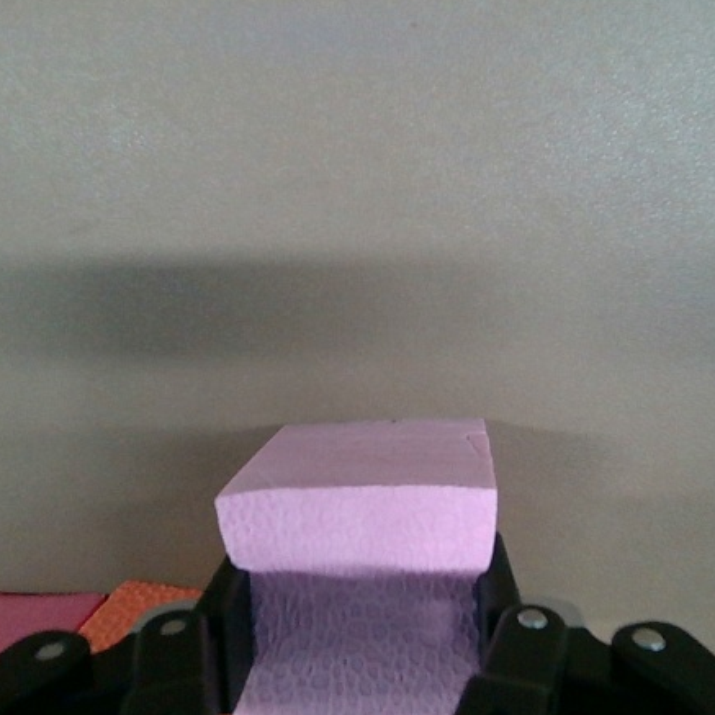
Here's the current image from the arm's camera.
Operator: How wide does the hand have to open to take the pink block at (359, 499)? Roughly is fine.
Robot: About 60 mm
